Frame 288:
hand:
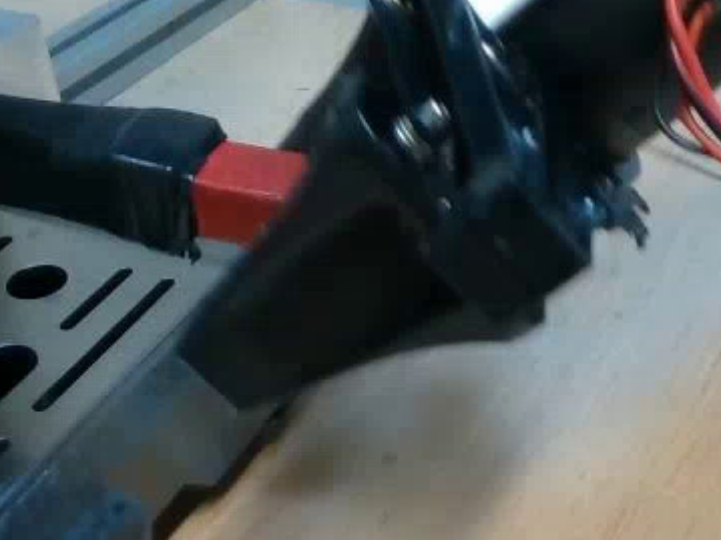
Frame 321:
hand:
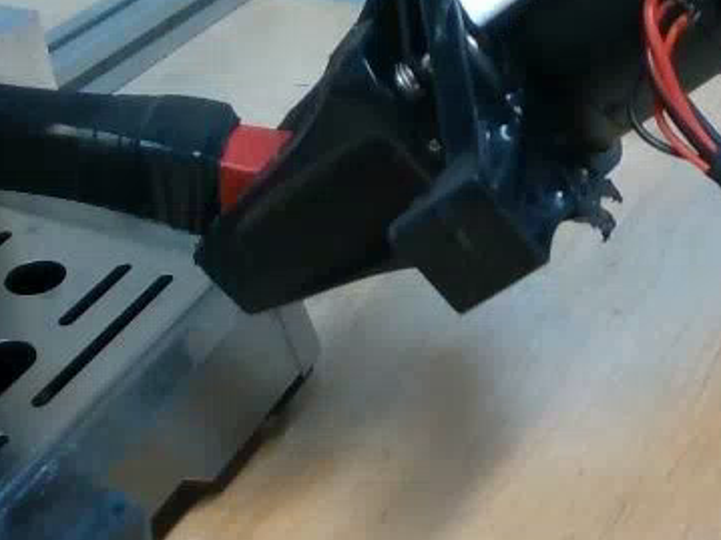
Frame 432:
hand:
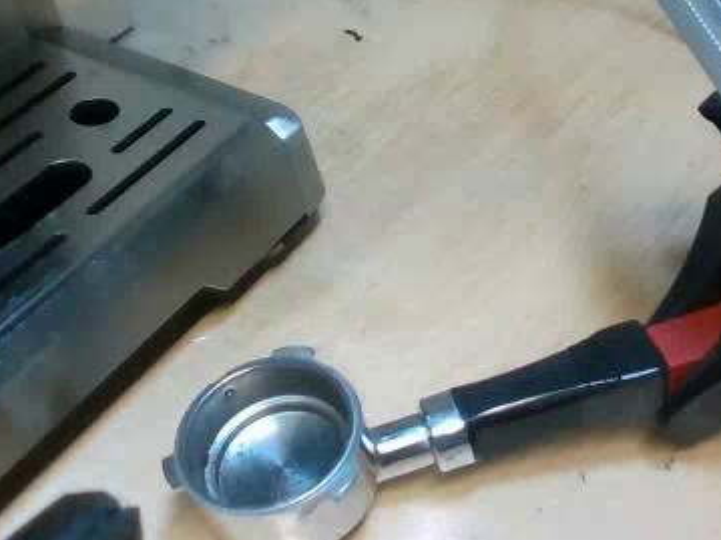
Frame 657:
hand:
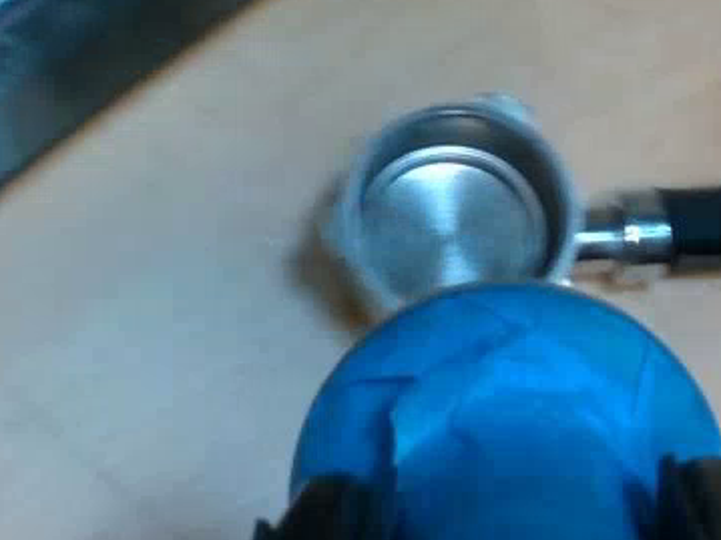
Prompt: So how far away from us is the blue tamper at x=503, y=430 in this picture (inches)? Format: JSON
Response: {"answer_in": 4.4}

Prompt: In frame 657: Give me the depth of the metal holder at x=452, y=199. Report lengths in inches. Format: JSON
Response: {"answer_in": 12.5}

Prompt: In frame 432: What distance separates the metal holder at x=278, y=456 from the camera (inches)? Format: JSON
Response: {"answer_in": 16.0}

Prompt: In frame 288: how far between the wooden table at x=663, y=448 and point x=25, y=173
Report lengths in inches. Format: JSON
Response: {"answer_in": 9.1}

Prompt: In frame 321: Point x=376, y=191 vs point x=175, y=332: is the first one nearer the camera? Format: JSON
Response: {"answer": true}

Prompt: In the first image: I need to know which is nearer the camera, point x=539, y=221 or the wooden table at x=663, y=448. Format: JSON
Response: {"answer": "point x=539, y=221"}

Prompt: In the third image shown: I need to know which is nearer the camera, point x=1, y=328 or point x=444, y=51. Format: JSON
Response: {"answer": "point x=1, y=328"}

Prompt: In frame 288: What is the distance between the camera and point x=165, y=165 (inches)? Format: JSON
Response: {"answer_in": 10.5}

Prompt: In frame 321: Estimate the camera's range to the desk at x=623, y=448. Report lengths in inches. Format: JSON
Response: {"answer_in": 15.9}

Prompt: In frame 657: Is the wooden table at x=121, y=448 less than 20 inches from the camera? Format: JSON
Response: {"answer": true}

